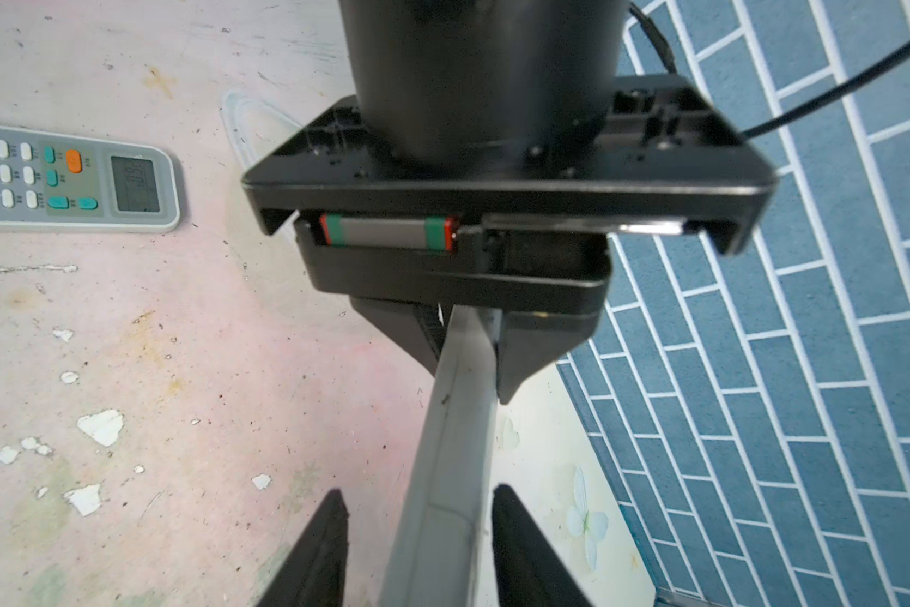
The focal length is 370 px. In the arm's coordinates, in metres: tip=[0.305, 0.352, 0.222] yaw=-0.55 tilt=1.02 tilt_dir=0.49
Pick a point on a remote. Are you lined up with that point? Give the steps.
Remote: pixel (4, 167)
Where the gripper would land, going straight down: (211, 468)
Gap right in the picture: about -0.133 m
Gap up in the picture: about 0.147 m
Picture right, in the arm's axes = (cos(yaw), sin(yaw)) = (cos(-0.55), sin(-0.55)) = (0.853, -0.523)
Picture up, in the arm's axes = (-sin(yaw), cos(yaw)) = (0.523, 0.853)
Move = gap right * picture right + gap up * picture up = -0.133 * (0.853, -0.523) + 0.147 * (0.523, 0.853) = (-0.037, 0.195) m
Target = tip + move = (0.305, 0.352) + (-0.037, 0.195) = (0.268, 0.547) m
Length of the move = sqrt((-0.037)^2 + 0.195^2) = 0.198 m
Lined up (within 0.02 m)? 0.198 >= 0.02, so no
